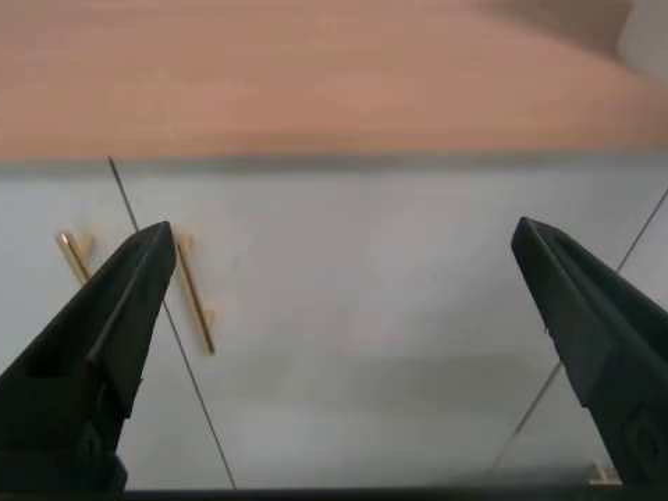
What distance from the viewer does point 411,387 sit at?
536 mm

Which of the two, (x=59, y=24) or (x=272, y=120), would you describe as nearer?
(x=272, y=120)

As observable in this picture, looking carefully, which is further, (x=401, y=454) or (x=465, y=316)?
(x=401, y=454)

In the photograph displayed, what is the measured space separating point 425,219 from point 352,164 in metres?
0.08

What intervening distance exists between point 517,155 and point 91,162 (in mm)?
278

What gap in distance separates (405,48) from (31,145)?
0.31 m

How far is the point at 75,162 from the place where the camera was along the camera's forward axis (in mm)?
285

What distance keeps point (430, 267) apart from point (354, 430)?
1.095 feet

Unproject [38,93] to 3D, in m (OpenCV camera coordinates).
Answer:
(-0.219, -0.116, 0.324)

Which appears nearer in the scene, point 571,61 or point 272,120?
point 272,120

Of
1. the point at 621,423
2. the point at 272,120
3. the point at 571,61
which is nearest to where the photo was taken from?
the point at 621,423

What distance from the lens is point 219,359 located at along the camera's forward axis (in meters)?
0.47

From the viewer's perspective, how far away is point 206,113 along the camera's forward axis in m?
0.30

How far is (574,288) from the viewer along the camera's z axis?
102mm

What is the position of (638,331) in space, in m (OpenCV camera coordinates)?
(0.060, 0.016, 0.091)

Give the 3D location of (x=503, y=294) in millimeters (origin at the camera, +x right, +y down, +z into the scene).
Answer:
(154, 40, 416)

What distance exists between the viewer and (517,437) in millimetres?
661

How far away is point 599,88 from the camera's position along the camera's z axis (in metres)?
0.34

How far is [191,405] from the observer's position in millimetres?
544

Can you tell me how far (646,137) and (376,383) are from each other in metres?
0.36

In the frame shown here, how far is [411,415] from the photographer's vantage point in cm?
58.8

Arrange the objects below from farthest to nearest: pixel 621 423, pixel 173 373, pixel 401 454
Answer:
pixel 401 454 > pixel 173 373 > pixel 621 423

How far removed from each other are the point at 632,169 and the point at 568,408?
395 mm
